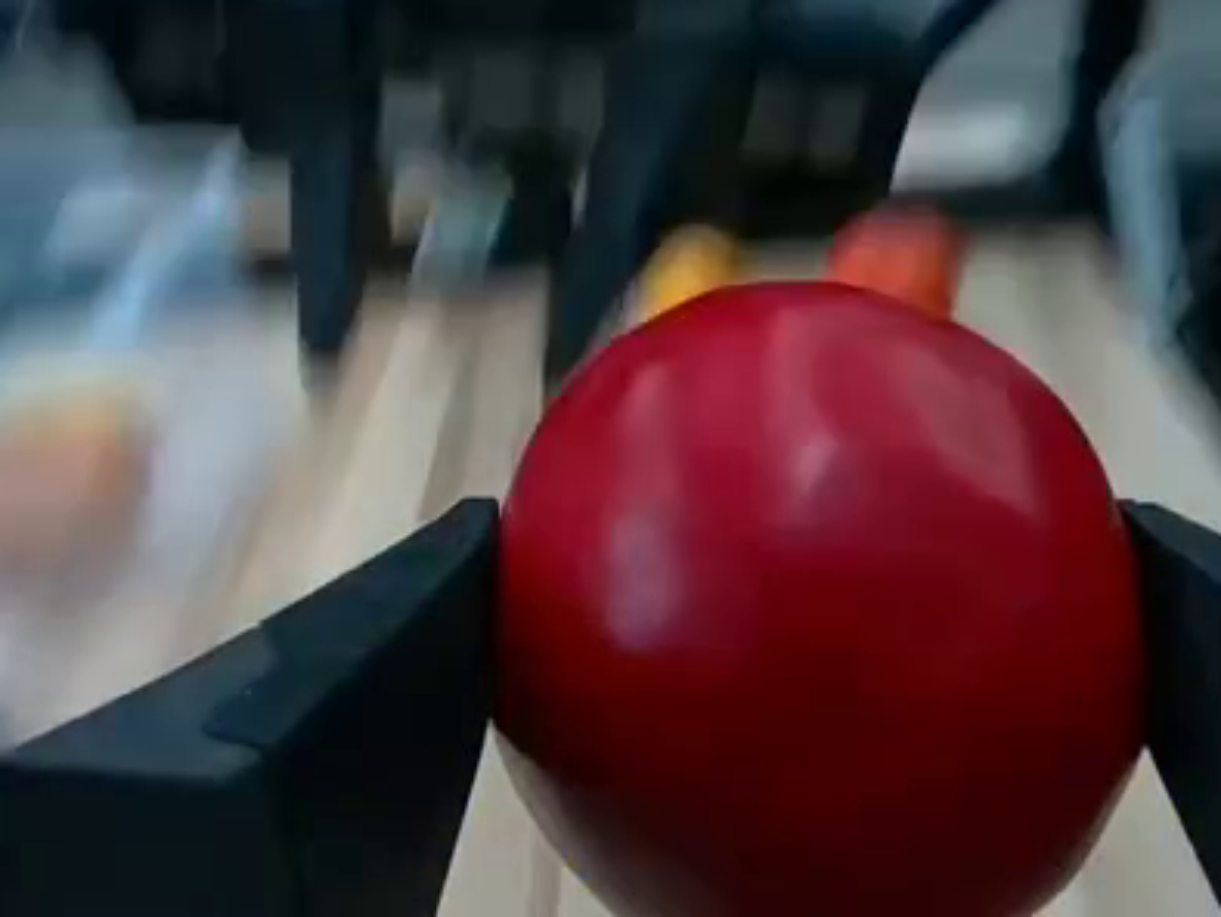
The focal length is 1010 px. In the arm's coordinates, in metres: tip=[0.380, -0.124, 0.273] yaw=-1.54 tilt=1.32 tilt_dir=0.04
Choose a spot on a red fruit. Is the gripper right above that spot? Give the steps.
Red fruit: pixel (816, 704)
Where the gripper would land: (811, 543)
Gap right in the image ≈ -0.001 m
Gap up in the image ≈ -0.028 m
Image right, in the arm's axes = (cos(yaw), sin(yaw)) = (cos(-1.54), sin(-1.54)) = (0.031, -1.000)
Image up, in the arm's axes = (-sin(yaw), cos(yaw)) = (1.000, 0.031)
Move = gap right * image right + gap up * image up = -0.001 * (0.031, -1.000) + (-0.028) * (1.000, 0.031) = (-0.028, 0.000) m
New position = tip + move = (0.380, -0.124) + (-0.028, 0.000) = (0.352, -0.124) m
Length of the move = sqrt((-0.028)^2 + 0.000^2) = 0.028 m
Lined up (within 0.02 m)? 0.028 >= 0.02, so no
